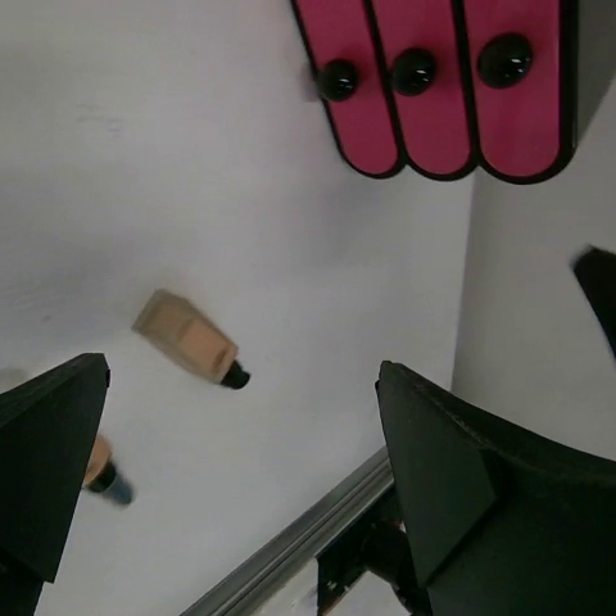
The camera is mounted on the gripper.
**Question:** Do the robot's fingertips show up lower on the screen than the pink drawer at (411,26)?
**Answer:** Yes.

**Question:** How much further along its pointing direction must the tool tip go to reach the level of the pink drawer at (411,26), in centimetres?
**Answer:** Looks like 26.6 cm.

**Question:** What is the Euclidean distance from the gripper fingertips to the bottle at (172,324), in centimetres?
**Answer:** roughly 16.9 cm

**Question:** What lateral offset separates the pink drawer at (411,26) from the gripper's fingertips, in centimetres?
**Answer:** My estimate is 10.2 cm right.

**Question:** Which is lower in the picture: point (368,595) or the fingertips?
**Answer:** In the picture, point (368,595) appears lower than the fingertips.

